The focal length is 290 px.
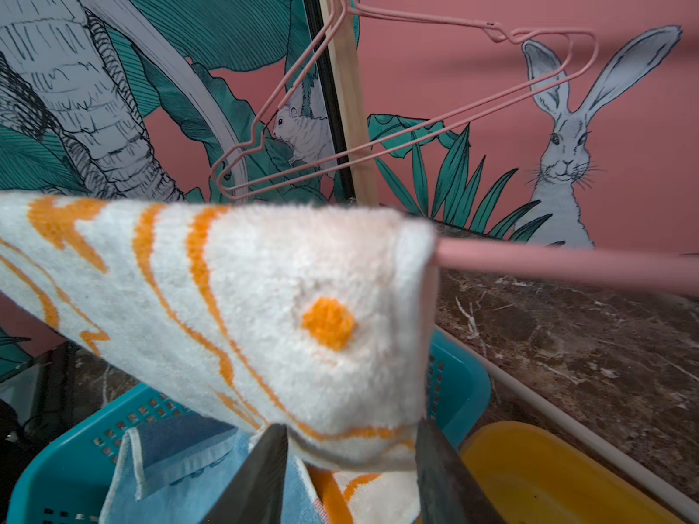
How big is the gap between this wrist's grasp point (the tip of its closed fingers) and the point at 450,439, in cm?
14.9

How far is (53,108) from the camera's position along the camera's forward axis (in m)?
0.473

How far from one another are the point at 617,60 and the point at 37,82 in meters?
0.821

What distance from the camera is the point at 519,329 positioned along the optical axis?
0.395 m

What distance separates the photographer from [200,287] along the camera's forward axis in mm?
79

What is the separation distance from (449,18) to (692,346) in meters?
0.537

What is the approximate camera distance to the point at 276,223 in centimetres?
6.9

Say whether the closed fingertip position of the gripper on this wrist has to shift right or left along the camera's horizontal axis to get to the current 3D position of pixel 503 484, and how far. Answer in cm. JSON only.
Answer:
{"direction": "right", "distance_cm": 13.9}

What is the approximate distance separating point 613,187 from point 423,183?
1.117ft

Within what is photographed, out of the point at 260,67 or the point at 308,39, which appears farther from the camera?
the point at 308,39

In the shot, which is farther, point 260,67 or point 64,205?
point 260,67

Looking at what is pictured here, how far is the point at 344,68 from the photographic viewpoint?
0.306 m

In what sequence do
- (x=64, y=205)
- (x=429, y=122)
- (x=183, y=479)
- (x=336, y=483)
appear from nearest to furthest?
(x=64, y=205)
(x=336, y=483)
(x=183, y=479)
(x=429, y=122)

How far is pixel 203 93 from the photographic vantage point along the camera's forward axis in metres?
0.597

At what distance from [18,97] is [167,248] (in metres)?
0.632

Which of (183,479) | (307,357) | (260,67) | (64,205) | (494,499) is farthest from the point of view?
(260,67)

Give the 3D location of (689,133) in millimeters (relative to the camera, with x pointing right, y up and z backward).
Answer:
(403, 142, -355)

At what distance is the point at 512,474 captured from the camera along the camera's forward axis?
262 millimetres

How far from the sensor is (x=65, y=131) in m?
0.489

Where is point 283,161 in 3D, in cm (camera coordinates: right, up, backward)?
(-16.8, 23.7, -75.1)

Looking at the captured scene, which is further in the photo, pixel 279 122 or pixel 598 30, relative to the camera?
pixel 279 122

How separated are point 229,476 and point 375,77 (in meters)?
0.711

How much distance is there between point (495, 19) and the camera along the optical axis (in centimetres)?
45.0

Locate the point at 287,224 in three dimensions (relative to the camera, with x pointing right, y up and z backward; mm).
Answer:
(-14, 8, -69)

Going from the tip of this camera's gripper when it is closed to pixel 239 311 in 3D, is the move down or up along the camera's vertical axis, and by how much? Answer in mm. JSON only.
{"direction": "up", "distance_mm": 40}

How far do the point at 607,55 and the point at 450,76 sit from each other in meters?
0.223

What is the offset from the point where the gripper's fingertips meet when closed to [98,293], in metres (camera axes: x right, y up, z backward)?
(-0.095, 0.042, -0.016)
